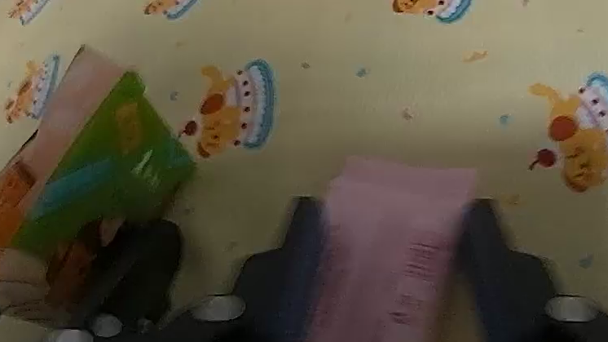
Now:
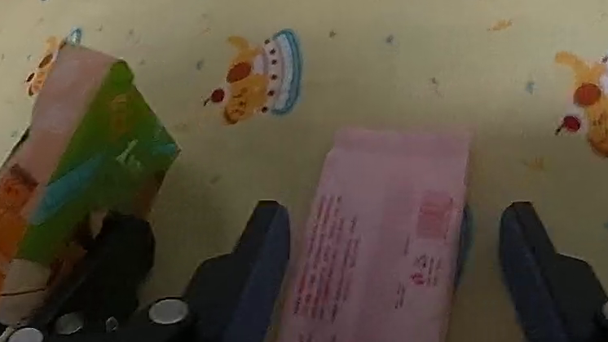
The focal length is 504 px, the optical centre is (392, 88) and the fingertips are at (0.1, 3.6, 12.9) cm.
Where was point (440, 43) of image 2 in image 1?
[413, 75]
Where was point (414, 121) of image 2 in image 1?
[389, 155]
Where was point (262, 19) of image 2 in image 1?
[236, 50]
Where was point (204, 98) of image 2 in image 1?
[177, 130]
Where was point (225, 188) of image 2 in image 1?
[199, 219]
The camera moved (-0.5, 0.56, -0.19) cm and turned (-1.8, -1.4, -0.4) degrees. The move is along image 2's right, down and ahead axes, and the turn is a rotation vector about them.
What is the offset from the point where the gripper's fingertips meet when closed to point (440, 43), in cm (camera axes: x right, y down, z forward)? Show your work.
Same point in image 1: (413, 75)
Lens distortion: small
Without the rotation = (413, 75) rotated by (1.8, 1.4, 0.4) degrees = (426, 59)
Shift in y = 59 - 43 = 16 px
Pixels from centre = 59 - 88 = -29 px
Depth = (focal length · move down - pixels from centre · move ahead) / shift = (504 · 0.56 - (-29) · (-0.19)) / 16 = (282.24 - 5.51) / 16 = 276.73 / 16 = 17.3 cm
Right of the camera = (x - centre x) · depth / focal length = (440 - 392) · 17.3 / 504 = 1.6 cm
Down from the camera = (y - centre y) · depth / focal length = (43 - 88) · 17.3 / 504 = -1.5 cm
From the fingertips = (right, down, depth) - fingertips = (1.6, -1.5, 17.3) - (0.1, 3.6, 12.9) = (1.5, -5.1, 4.4) cm
Between the fingers? no
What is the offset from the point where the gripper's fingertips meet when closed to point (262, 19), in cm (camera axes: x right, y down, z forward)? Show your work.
Same point in image 1: (236, 50)
Lens distortion: small
Without the rotation = (236, 50) rotated by (1.8, 1.4, 0.4) degrees = (249, 33)
Shift in y = 33 - 19 = 14 px
Pixels from centre = 33 - 88 = -55 px
Depth = (focal length · move down - pixels from centre · move ahead) / shift = (504 · 0.56 - (-55) · (-0.19)) / 14 = (282.24 - 10.45) / 14 = 271.79 / 14 = 19.4 cm
Right of the camera ≈ -5.2 cm
Down from the camera ≈ -2.7 cm
From the fingertips = (right, down, depth) - fingertips = (-5.2, -2.7, 19.4) - (0.1, 3.6, 12.9) = (-5.3, -6.3, 6.5) cm
Between the fingers? no
